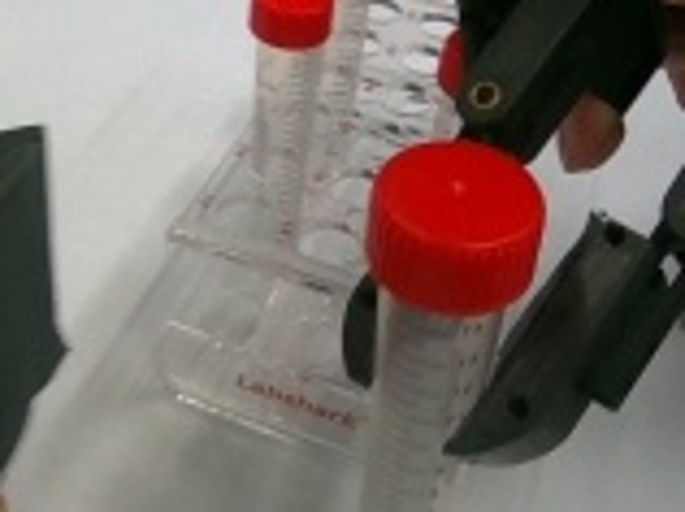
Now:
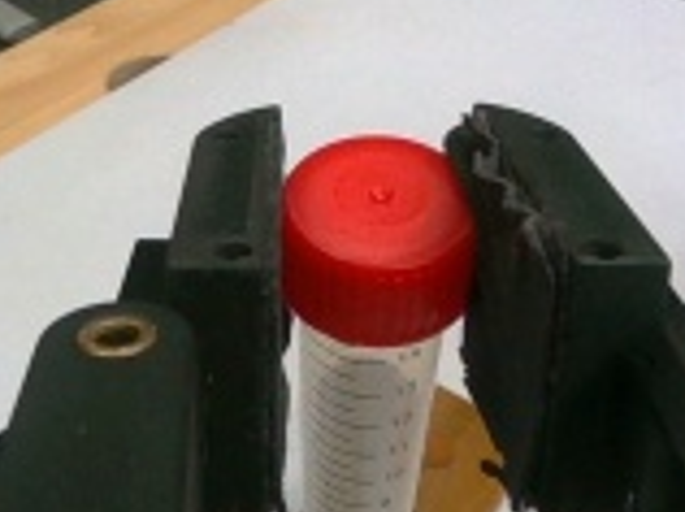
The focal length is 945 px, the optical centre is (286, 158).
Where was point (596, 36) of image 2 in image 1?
out of view
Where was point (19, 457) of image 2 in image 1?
on the gripper
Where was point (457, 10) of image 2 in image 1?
out of view
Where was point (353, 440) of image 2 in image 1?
moved
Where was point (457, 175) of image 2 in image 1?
on the gripper
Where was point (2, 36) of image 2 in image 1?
out of view
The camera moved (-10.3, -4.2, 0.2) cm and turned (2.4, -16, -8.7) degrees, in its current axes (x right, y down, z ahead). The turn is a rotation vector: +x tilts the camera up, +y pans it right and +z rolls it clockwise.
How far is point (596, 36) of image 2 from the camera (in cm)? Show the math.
Match in image 1: out of view, so can't triangulate
Depth ≈ 52.8 cm
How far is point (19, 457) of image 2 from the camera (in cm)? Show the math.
Match in image 1: it moves with the camera, so can't triangulate
Depth ≈ 5.7 cm
